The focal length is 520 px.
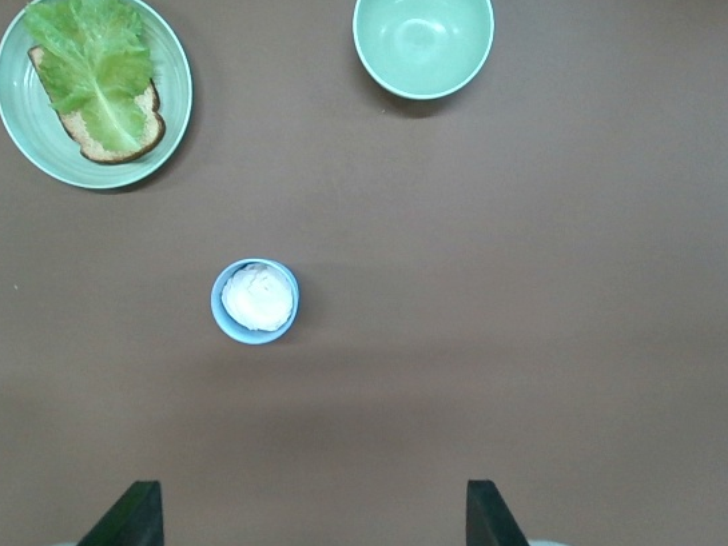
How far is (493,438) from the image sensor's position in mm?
596

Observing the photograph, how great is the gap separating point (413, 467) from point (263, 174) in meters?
0.375

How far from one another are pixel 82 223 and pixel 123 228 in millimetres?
46

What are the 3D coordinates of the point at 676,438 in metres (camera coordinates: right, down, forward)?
(0.367, 0.195, 0.605)

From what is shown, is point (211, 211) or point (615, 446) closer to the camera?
point (211, 211)

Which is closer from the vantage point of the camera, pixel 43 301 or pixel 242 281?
pixel 242 281

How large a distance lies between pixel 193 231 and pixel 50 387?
24.6cm

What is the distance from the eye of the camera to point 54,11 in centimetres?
51.4

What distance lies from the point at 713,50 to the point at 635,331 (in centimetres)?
31.1

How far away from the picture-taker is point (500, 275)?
0.580 m

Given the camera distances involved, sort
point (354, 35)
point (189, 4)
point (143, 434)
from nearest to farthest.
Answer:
1. point (354, 35)
2. point (189, 4)
3. point (143, 434)

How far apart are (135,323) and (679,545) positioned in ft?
2.280

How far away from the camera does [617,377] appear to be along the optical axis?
59.6 centimetres

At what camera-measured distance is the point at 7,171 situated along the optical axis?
55.0 centimetres

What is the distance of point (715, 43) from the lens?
1.863 feet

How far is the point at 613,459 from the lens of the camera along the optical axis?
0.604 meters

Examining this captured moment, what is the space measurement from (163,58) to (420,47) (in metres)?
0.265

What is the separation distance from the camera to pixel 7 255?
21.94 inches

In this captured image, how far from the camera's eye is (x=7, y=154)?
1.799 feet

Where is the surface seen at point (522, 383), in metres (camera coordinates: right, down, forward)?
(0.182, 0.127, 0.592)

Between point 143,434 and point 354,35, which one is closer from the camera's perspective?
point 354,35

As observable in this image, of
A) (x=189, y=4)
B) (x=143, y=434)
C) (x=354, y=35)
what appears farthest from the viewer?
(x=143, y=434)

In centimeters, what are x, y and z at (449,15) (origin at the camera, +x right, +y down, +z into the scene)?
(8.7, -26.2, 53.8)
